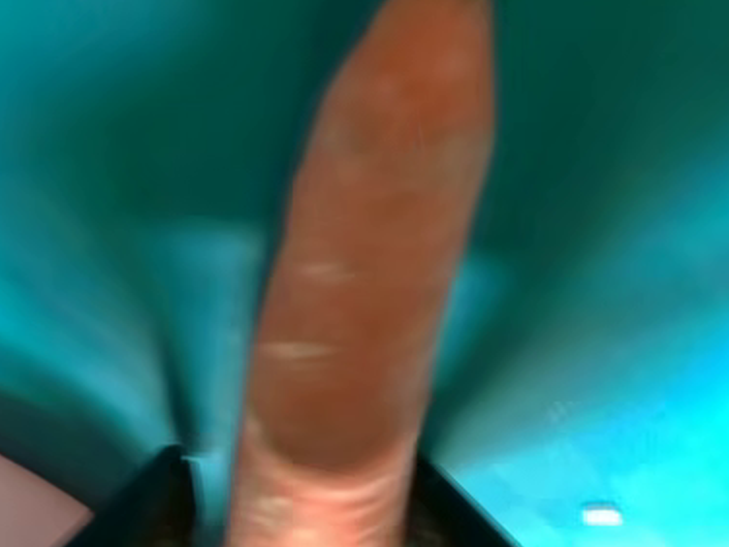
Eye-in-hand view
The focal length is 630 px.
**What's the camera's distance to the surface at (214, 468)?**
It's roughly 3.8 in from the lens.

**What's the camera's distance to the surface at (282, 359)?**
It's roughly 2.9 in from the lens.

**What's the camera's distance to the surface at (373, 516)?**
It's roughly 3.3 in from the lens.

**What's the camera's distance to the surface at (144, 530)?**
It's roughly 2.6 in from the lens.

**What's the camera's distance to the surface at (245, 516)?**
It's roughly 3.4 in from the lens.

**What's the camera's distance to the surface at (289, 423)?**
It's roughly 3.0 in from the lens.

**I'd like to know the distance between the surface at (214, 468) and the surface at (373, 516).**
Somewhere around 1.1 in.

